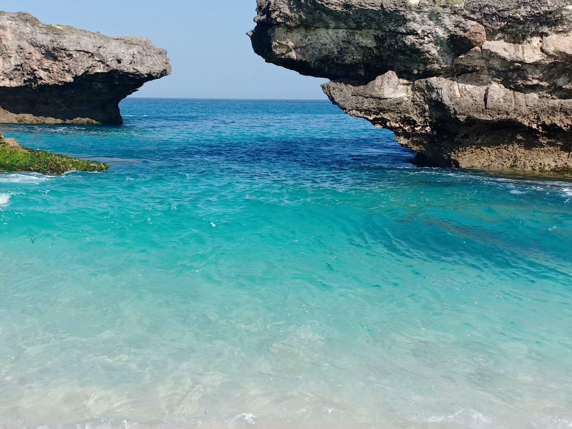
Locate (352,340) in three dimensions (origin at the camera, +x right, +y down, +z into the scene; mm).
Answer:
(812, 1563, 8497)

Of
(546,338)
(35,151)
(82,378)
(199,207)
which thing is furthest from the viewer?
(35,151)

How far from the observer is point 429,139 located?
2289 centimetres

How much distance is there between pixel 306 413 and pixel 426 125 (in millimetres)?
16531

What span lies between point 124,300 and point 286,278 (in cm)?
271

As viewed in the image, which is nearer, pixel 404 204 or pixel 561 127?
pixel 404 204

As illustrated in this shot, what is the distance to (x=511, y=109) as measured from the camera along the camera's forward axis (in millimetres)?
20703

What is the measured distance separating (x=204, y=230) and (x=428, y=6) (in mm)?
10583

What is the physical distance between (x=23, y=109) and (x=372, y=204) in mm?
32714

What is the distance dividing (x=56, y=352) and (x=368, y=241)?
7174 mm

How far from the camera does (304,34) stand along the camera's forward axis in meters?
20.8

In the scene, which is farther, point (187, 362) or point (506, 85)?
point (506, 85)

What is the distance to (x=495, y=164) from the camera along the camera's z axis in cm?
2217

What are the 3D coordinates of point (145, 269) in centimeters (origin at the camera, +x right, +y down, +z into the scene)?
(-234, 92, 1076)

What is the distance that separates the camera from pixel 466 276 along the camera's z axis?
11353mm

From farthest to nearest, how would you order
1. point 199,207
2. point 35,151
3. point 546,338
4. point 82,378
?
point 35,151 > point 199,207 > point 546,338 > point 82,378

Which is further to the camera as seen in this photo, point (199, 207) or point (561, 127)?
point (561, 127)

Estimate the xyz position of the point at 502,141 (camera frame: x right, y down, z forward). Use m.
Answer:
(6.89, -2.38, 21.96)

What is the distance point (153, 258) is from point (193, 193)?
5.86m

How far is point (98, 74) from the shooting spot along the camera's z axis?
39026mm

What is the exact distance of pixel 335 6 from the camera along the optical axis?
1966 cm

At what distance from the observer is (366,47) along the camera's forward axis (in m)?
20.7

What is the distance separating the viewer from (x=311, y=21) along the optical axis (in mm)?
20345
